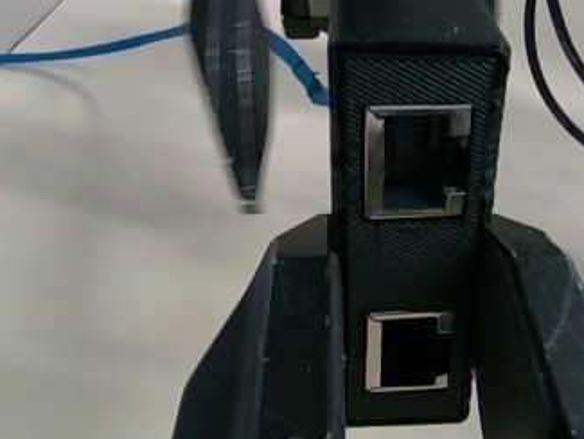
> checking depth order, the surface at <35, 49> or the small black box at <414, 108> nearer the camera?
small black box at <414, 108>
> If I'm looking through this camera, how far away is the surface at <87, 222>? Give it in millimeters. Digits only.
299
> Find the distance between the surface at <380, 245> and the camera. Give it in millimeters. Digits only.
84
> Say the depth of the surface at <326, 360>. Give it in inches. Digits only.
2.6
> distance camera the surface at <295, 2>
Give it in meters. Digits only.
0.175
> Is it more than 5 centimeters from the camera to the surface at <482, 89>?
yes
